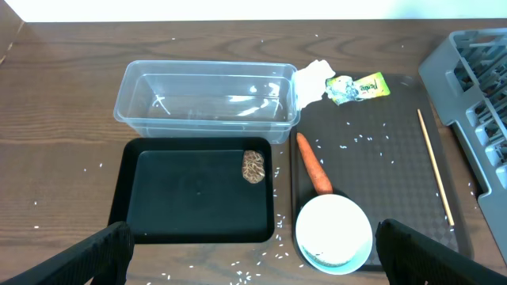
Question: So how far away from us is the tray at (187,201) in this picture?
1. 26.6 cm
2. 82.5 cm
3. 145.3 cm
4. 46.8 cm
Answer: 4

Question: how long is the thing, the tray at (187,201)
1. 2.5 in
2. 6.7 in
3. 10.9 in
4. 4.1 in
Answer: 3

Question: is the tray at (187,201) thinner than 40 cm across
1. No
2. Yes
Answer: 2

